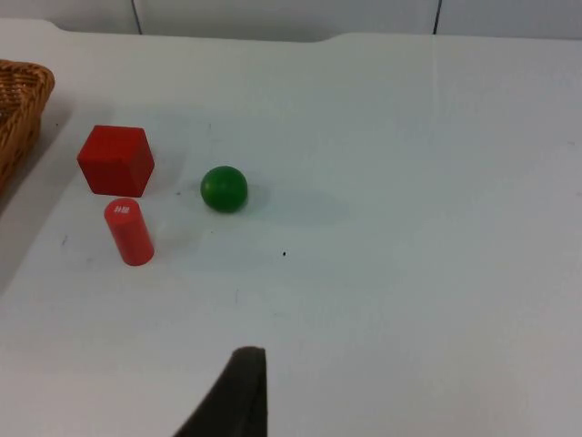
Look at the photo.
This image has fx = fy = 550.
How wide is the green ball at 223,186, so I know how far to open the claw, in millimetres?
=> 42
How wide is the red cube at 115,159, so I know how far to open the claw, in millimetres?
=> 72
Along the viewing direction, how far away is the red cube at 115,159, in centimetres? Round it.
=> 51
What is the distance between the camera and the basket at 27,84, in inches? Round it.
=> 23
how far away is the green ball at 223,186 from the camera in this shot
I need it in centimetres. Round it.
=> 50
